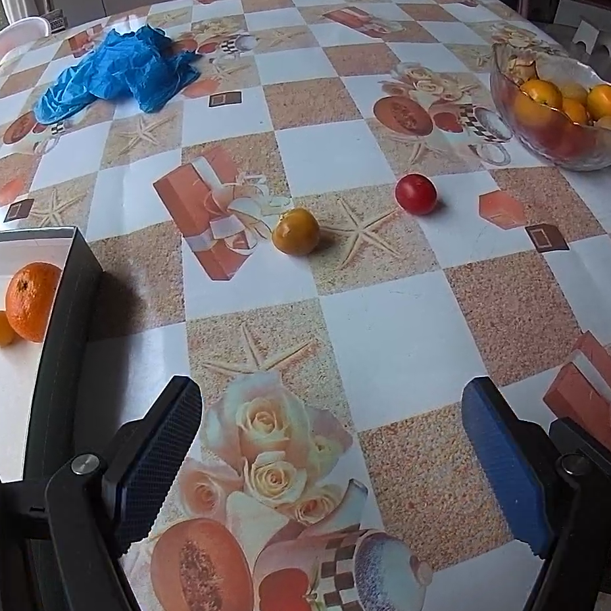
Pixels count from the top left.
Toward the red tomato near (416,194), does the crumpled blue plastic bag near (117,74) need to move up or down in the image? -> Down
Would the gripper, opening to 0.01 meters, be wide enough for the red tomato near (416,194)? -> No
left or right: which way does the crumpled blue plastic bag near (117,74) go to reach the red tomato near (416,194)? -> Right
